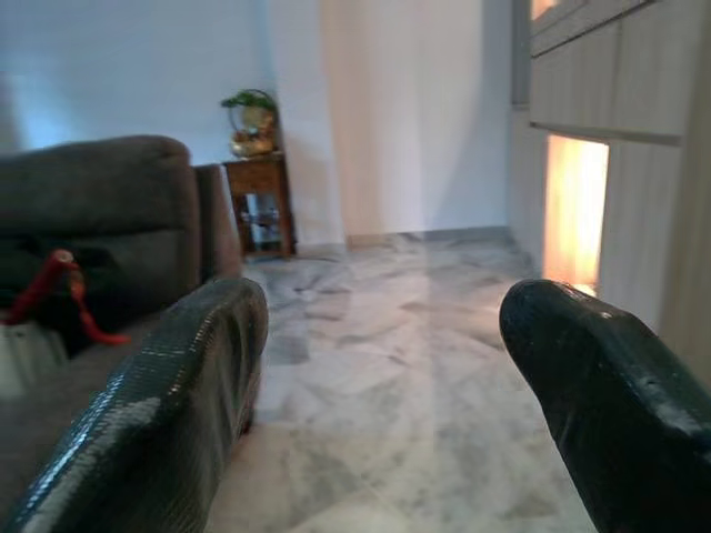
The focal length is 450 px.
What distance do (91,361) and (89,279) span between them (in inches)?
6.27

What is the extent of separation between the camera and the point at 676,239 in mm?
993

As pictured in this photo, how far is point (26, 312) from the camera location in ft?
2.74

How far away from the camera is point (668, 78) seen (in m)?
0.96

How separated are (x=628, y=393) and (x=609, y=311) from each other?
0.02 m

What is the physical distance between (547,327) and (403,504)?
3.575 feet

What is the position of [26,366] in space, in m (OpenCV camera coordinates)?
(-0.617, 0.192, 0.843)

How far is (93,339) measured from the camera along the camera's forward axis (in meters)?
0.83

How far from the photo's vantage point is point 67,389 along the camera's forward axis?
0.78 meters

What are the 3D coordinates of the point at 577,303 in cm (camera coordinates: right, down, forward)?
(4.1, 0.7, 8.4)

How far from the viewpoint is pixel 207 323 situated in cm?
7.2

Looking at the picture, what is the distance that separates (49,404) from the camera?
2.570 ft

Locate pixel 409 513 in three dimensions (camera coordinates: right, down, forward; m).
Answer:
(0.115, 0.556, 1.004)

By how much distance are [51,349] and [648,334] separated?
1.03 meters

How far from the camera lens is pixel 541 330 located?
0.09 meters

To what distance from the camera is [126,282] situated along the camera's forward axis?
900mm
